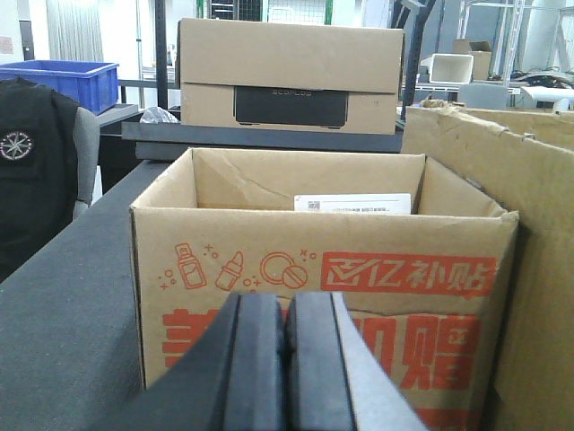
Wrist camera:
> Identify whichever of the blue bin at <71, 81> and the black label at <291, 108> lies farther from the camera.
the blue bin
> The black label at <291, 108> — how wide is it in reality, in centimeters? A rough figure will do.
8 centimeters
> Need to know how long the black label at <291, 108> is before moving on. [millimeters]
260 millimeters
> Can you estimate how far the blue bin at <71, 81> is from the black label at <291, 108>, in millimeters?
912 millimeters
